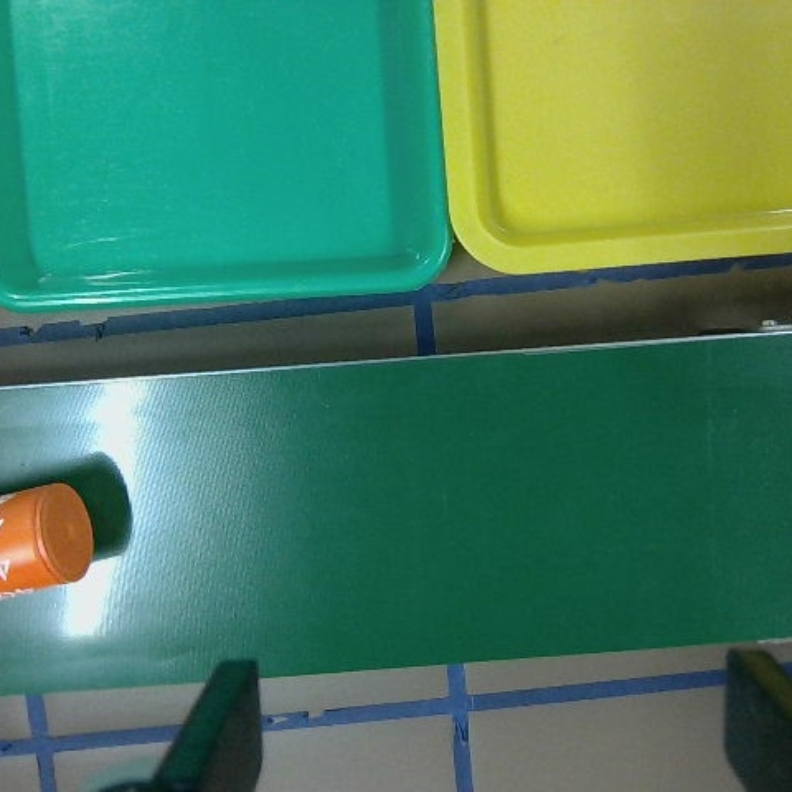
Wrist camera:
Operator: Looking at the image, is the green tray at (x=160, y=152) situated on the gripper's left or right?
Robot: To center on the green tray at (x=160, y=152), the arm must translate left.
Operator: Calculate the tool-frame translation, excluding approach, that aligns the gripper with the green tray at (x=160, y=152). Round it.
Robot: To center the green tray at (x=160, y=152) on the tool axis, the gripper moves 16 cm to the left and 17 cm up.
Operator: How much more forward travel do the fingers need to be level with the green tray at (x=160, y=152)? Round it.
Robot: The fingertips would come level with the green tray at (x=160, y=152) after a forward move of 27 cm.
